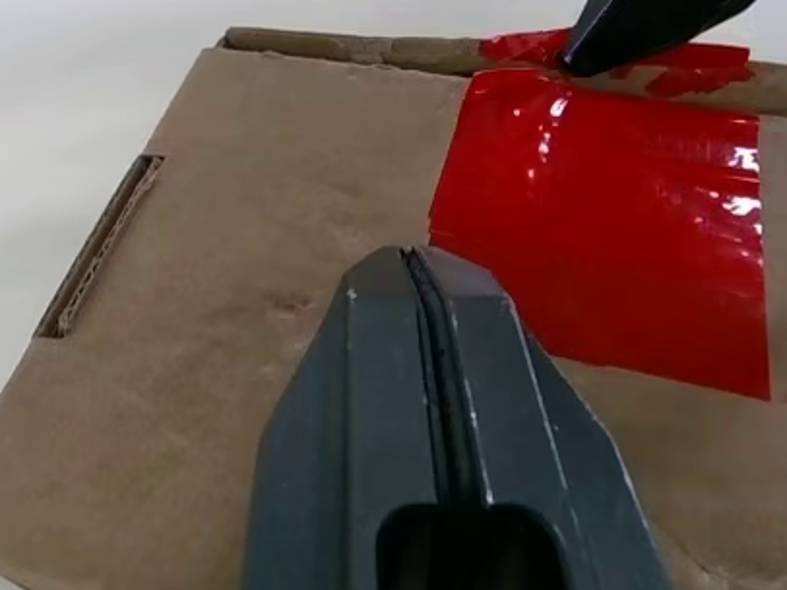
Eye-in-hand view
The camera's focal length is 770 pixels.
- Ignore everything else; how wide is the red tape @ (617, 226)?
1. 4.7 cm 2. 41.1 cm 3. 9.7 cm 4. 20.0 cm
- 1
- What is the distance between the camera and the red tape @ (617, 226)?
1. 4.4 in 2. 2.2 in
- 1
